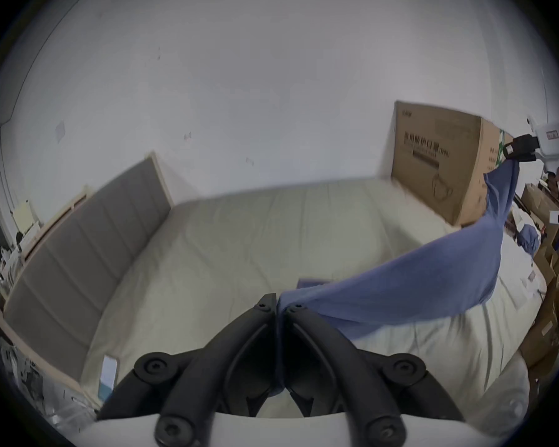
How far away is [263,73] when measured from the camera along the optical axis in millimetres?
693

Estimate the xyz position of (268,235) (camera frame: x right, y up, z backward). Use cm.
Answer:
(-4.1, -4.7, -67.1)

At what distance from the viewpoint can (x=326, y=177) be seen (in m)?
1.044

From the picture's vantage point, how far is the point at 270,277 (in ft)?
1.679

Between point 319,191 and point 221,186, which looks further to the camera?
point 221,186

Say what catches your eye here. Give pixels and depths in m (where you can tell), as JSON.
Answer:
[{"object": "pale beige sheet", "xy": [239, 237], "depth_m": 0.687}, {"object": "grey padded headboard", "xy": [77, 247]}]

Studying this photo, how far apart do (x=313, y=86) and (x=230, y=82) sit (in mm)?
435

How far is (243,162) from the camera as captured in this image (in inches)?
38.35

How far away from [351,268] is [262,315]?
0.477 meters

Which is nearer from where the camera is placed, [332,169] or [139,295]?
[139,295]

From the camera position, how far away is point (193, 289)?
0.498 metres

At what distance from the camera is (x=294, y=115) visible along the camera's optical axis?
2.737ft

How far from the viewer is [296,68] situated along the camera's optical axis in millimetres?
681

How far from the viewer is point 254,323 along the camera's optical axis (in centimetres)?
7.7

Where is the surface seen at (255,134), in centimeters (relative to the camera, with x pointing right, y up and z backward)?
(-13.4, 49.0, -88.5)

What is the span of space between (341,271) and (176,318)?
1.666 feet

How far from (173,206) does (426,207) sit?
148.7 centimetres
